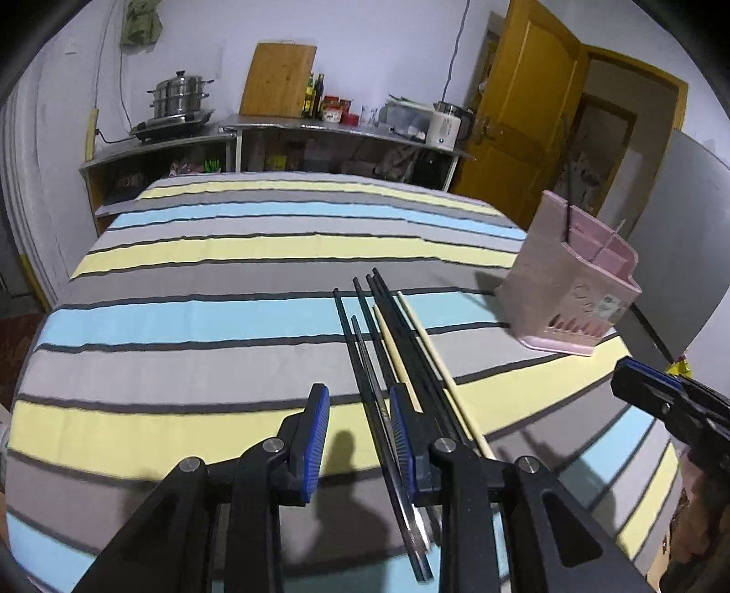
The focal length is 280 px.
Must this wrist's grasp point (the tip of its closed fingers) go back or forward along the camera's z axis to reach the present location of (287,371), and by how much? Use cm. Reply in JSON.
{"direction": "forward", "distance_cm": 5.2}

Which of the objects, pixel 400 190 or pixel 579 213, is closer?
pixel 579 213

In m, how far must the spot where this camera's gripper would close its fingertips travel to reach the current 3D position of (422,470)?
0.063

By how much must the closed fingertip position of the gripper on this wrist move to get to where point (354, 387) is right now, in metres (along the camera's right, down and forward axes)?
(-0.004, 0.012, 0.055)

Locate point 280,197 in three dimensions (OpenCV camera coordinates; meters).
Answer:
(-0.119, -0.178, 0.375)

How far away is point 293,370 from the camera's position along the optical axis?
0.607 ft

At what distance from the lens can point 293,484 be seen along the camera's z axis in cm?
6.5

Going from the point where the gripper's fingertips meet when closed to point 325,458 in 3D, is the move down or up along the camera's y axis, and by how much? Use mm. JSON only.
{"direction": "down", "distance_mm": 46}

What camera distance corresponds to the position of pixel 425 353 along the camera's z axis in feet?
0.723

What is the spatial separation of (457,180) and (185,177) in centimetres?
138.3

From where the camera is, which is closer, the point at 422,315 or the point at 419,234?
the point at 422,315

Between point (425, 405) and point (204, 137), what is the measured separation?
1.125 metres

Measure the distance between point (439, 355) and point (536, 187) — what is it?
1974 mm

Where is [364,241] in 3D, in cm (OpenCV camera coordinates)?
(0.3, -9.1, 32.2)

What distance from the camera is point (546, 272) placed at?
0.728ft

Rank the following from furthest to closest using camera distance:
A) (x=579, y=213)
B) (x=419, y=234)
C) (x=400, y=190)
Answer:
1. (x=400, y=190)
2. (x=419, y=234)
3. (x=579, y=213)

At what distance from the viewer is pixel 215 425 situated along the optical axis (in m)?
0.144

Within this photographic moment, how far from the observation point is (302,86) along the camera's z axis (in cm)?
100.7

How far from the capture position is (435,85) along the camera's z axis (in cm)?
118.4

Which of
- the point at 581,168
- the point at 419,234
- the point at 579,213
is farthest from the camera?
the point at 581,168

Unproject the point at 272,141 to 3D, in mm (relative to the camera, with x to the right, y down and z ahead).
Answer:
(-445, -883, 1141)

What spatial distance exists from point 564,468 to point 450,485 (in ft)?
0.604

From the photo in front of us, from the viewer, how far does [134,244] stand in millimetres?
240

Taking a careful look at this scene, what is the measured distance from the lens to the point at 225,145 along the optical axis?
34.29 inches

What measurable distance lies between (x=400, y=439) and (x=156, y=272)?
26.4 centimetres

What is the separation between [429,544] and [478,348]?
16.7 centimetres
